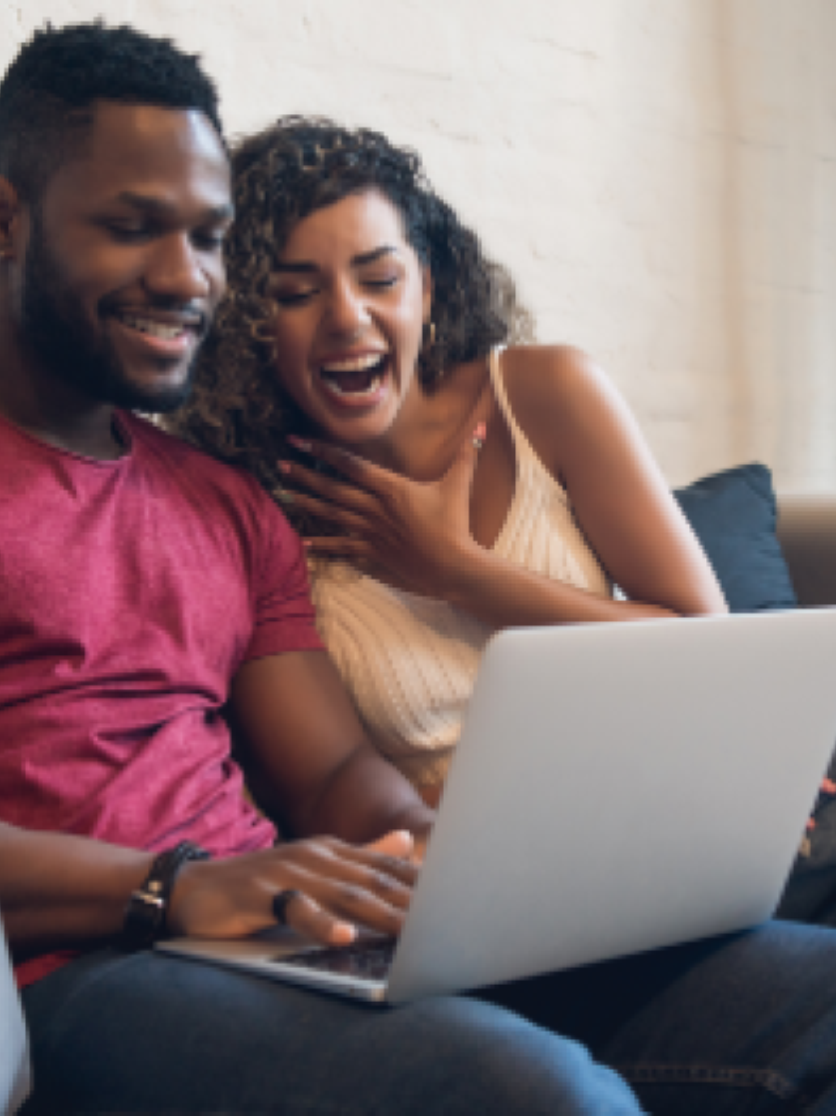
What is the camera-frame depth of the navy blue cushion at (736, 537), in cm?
193.8
